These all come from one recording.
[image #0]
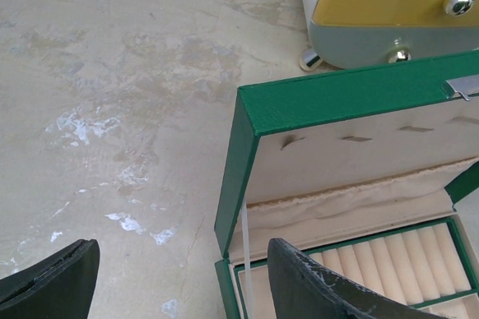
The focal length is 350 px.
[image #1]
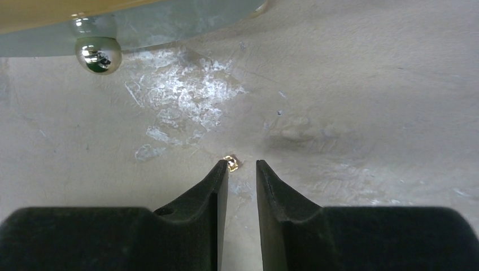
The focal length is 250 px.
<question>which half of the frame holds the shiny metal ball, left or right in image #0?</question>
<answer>right</answer>
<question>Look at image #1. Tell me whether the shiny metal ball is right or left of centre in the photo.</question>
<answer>left</answer>
